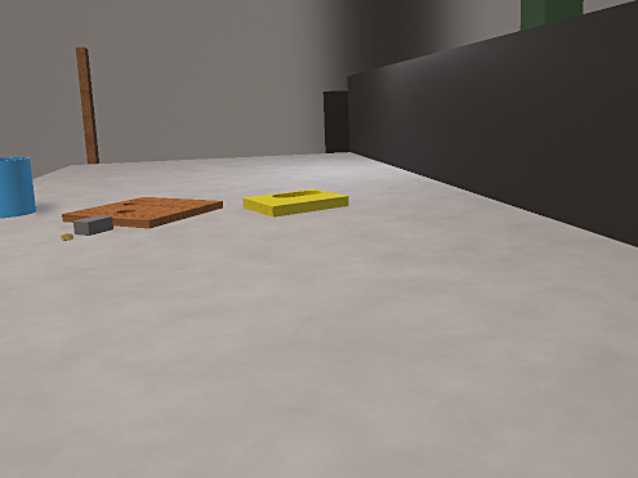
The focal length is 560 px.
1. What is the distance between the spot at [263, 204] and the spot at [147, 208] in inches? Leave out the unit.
7.6
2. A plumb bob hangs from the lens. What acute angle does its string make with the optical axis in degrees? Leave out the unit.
77
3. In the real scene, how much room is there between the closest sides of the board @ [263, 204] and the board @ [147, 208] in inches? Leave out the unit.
1.4
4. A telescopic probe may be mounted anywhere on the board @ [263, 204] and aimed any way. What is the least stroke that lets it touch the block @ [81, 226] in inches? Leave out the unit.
8.4
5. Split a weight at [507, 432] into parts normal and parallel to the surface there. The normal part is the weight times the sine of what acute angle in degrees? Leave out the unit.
90
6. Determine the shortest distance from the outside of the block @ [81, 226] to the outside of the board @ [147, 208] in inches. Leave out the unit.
0.8
